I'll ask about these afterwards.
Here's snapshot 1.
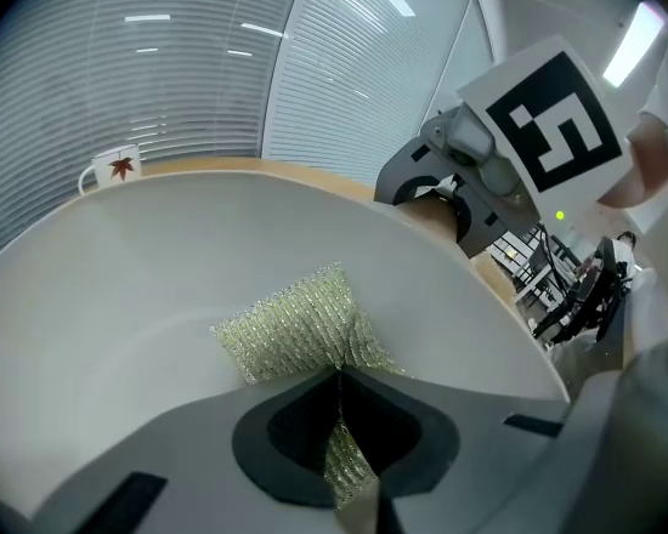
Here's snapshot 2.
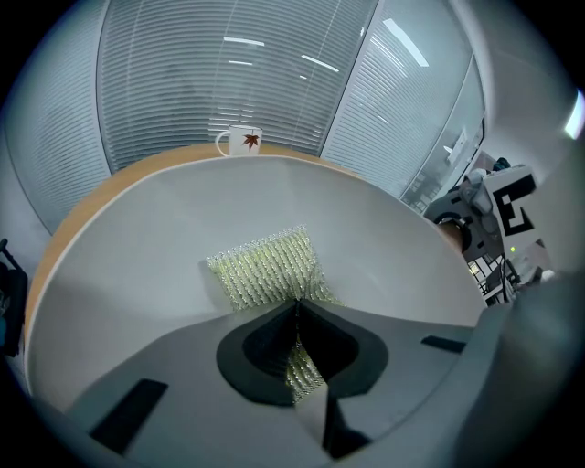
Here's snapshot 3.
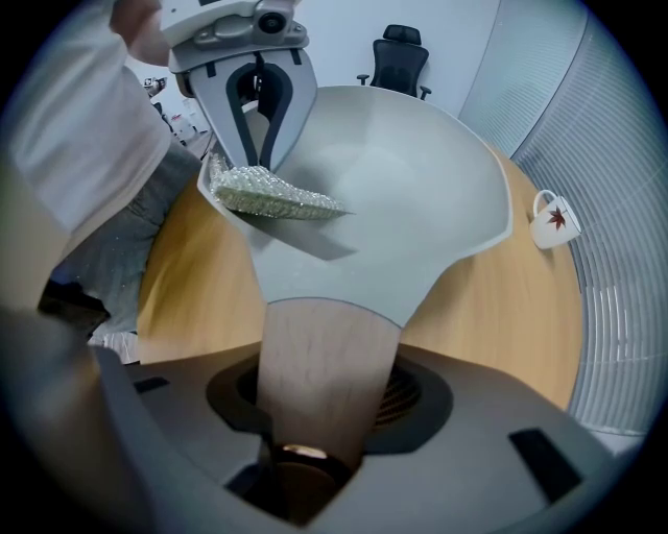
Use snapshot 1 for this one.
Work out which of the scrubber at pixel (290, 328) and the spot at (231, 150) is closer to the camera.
The closer one is the scrubber at pixel (290, 328).
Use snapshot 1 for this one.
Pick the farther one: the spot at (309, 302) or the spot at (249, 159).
The spot at (249, 159) is more distant.
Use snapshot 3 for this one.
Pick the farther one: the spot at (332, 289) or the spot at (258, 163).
It's the spot at (258, 163).
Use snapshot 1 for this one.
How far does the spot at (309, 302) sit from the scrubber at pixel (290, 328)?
Roughly 2.1 cm in a straight line.
